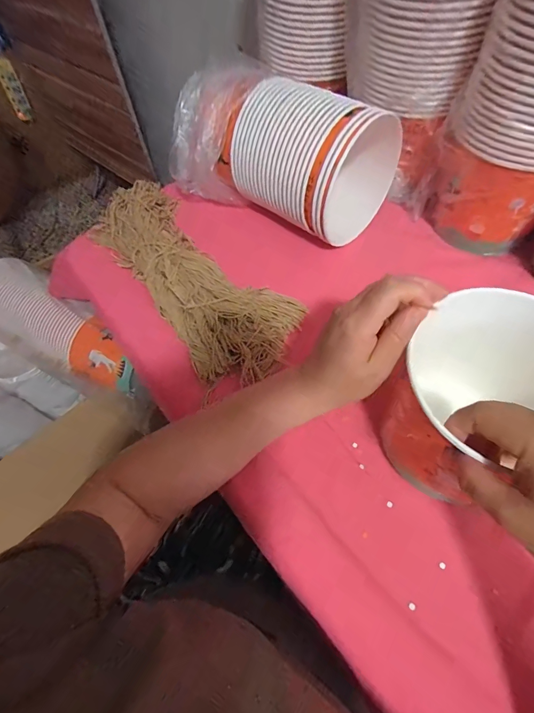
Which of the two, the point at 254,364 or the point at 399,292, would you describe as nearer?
the point at 399,292

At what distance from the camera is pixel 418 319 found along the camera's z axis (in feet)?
0.887

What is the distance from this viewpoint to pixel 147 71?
125.2 centimetres

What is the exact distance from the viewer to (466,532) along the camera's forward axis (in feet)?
1.094

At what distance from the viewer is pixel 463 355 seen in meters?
0.357

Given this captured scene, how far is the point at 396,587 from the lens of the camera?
31.9 centimetres

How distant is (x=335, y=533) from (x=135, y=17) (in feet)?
4.927

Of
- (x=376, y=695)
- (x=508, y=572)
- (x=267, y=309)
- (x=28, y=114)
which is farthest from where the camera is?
(x=28, y=114)

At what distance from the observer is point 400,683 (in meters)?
0.285

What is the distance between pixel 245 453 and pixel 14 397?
798mm

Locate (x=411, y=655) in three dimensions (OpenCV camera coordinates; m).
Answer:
(0.117, 0.242, 0.293)

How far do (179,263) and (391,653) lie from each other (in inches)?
18.35

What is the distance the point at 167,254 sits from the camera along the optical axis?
0.492 m

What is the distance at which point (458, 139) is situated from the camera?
43.3cm

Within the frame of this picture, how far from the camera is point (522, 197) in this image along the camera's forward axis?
1.429 ft

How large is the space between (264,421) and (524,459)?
0.191 metres

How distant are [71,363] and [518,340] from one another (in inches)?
26.80

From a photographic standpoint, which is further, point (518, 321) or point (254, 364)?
point (254, 364)

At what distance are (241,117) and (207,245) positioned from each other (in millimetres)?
351

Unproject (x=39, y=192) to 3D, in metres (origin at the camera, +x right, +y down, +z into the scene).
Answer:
(-1.142, -0.820, 1.814)

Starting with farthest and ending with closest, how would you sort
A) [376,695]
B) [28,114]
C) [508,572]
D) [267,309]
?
[28,114] > [267,309] > [508,572] > [376,695]

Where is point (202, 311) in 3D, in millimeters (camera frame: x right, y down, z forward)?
(-80, -55, 444)

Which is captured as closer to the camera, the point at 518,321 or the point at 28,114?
the point at 518,321
